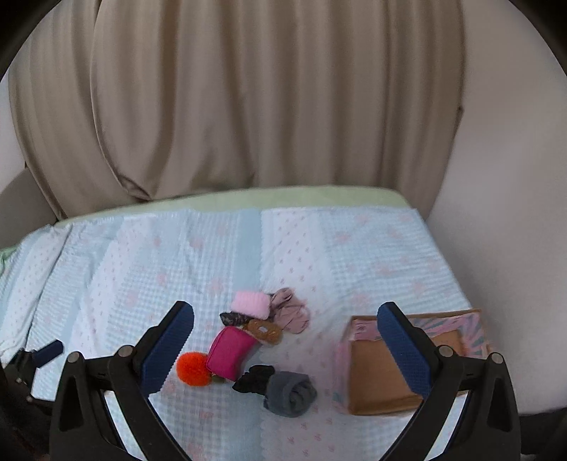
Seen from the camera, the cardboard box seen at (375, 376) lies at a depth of 29.8 cm.
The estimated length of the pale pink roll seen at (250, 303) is 7.0 cm.
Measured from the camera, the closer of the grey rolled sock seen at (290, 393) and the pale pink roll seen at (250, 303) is the grey rolled sock.
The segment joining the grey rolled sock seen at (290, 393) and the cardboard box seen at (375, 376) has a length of 15.3 cm.
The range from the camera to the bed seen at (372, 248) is 49.9 cm.
